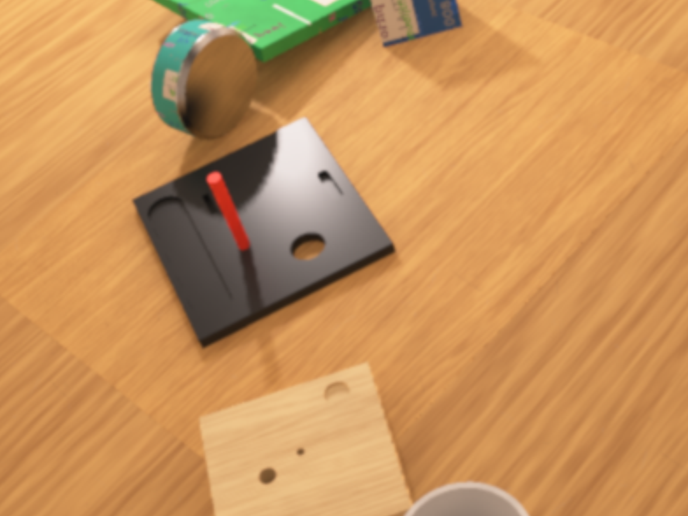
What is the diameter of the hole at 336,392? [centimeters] 1.6 centimeters
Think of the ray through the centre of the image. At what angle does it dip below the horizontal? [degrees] 47 deg
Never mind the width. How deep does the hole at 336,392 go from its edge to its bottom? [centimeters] 0.3 centimeters
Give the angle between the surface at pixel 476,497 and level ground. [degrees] 81 deg
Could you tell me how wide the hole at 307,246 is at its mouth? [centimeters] 2.5 centimeters
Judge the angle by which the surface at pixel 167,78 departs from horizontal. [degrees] 48 deg
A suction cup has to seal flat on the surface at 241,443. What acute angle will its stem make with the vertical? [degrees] 0 deg
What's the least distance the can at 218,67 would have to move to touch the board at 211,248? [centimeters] 2.0 centimeters
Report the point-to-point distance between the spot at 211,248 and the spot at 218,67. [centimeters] 14.3 centimeters
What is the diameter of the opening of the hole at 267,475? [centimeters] 1.0 centimeters
